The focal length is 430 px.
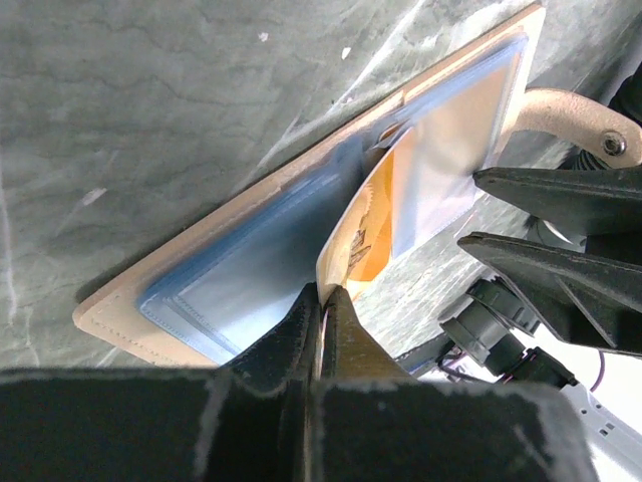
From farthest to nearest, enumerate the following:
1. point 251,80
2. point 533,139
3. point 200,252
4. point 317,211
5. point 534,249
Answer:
1. point 533,139
2. point 534,249
3. point 317,211
4. point 200,252
5. point 251,80

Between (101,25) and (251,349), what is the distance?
63 mm

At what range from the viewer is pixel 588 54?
7.16 inches

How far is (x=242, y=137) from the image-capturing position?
0.100m

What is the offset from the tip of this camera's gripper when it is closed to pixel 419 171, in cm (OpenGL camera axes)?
(3.3, 4.3, -0.4)

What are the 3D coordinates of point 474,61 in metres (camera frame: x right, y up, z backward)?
(0.047, 0.054, -0.128)

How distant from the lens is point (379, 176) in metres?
0.136

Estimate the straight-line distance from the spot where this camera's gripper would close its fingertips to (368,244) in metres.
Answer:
0.026

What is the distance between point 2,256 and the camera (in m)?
0.086

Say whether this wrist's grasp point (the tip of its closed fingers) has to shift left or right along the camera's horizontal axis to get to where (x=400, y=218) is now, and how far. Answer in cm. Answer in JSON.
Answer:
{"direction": "right", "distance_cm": 3.0}

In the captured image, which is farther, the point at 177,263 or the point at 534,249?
the point at 534,249

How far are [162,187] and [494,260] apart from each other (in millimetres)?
126

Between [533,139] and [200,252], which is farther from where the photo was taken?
[533,139]

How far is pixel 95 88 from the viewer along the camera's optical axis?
7.3 centimetres

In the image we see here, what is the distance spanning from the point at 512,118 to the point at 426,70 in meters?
0.064

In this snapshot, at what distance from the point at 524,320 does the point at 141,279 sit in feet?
1.098

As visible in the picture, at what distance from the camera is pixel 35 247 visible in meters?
0.089

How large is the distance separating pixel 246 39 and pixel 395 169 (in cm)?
7.2

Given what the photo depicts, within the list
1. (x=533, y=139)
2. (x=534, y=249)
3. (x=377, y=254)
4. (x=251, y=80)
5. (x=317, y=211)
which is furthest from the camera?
(x=533, y=139)

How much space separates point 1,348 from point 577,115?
0.664ft

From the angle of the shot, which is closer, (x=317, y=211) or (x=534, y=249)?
(x=317, y=211)

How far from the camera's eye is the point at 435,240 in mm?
233

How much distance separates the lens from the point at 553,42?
0.154 metres

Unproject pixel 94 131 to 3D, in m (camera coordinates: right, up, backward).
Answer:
(-0.040, 0.019, -0.079)

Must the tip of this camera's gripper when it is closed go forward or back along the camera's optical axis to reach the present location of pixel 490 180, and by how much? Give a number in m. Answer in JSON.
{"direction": "forward", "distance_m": 0.023}

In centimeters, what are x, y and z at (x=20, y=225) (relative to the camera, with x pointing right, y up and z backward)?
(-5.6, 0.3, -8.3)

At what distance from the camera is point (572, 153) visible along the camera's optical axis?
27.6 centimetres
